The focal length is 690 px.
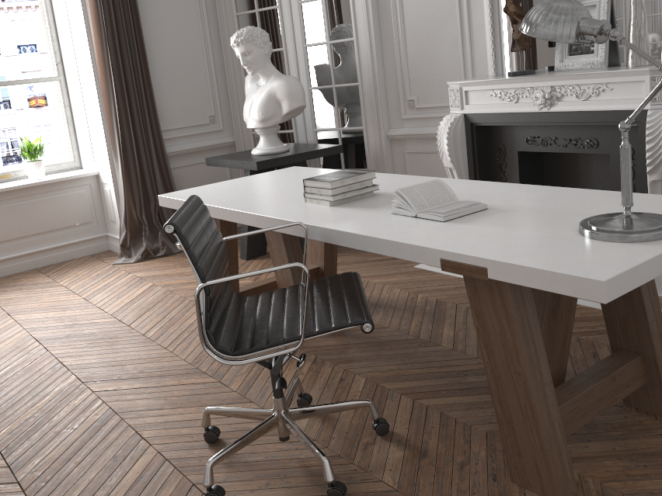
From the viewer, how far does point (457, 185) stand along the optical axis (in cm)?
298

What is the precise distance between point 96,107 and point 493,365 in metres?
4.31

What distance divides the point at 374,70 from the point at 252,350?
11.0 feet

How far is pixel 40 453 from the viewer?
268cm

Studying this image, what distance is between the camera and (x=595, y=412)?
223 cm

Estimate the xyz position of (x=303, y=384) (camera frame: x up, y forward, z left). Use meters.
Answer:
(-0.58, 2.99, 0.12)

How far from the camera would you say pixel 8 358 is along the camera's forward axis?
3698 mm

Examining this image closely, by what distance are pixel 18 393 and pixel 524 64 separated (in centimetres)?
338

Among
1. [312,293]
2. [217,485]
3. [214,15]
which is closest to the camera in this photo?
[217,485]

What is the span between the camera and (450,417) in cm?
258

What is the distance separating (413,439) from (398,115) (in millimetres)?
3075

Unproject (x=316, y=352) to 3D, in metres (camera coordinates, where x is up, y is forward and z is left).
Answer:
(-0.49, 3.31, 0.07)

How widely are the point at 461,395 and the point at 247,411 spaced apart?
0.85 metres

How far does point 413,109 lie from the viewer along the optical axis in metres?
4.96

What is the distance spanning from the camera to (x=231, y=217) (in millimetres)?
3061

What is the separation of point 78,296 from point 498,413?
11.0ft

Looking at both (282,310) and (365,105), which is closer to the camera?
(282,310)

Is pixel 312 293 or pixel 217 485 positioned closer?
pixel 217 485

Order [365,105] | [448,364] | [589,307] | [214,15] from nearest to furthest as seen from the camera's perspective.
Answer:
[448,364]
[589,307]
[365,105]
[214,15]

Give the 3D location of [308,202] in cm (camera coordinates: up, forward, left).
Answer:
(20, 299, 10)

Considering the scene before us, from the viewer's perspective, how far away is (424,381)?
2.89m

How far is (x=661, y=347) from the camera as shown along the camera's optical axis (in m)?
2.40

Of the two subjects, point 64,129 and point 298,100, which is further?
point 64,129
